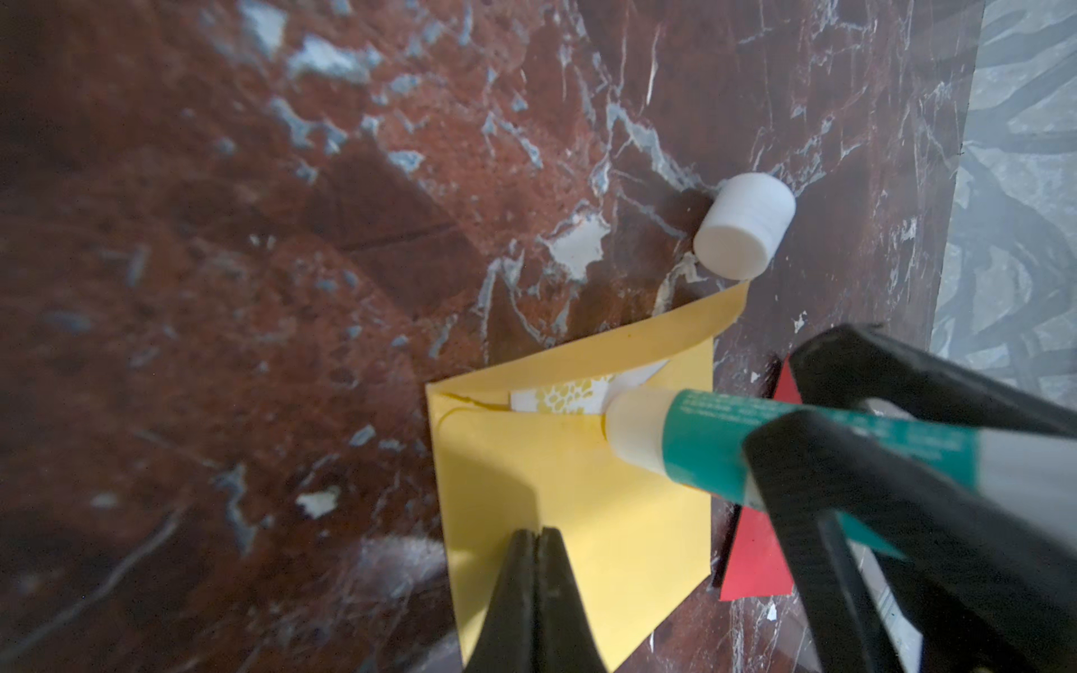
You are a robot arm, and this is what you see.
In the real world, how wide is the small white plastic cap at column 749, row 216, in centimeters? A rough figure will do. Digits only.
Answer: 2
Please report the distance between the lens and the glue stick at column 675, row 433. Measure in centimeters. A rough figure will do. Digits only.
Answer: 9
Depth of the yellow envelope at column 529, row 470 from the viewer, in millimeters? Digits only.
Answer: 95
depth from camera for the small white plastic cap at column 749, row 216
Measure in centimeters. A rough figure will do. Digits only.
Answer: 11
